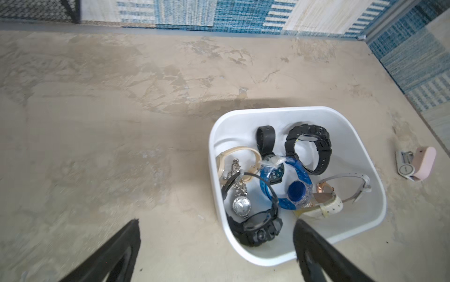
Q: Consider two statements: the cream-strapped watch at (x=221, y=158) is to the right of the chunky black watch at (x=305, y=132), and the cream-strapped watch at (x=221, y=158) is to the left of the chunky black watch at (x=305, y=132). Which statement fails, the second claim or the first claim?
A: the first claim
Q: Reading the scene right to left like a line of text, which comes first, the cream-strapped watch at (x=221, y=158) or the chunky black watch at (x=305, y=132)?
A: the chunky black watch
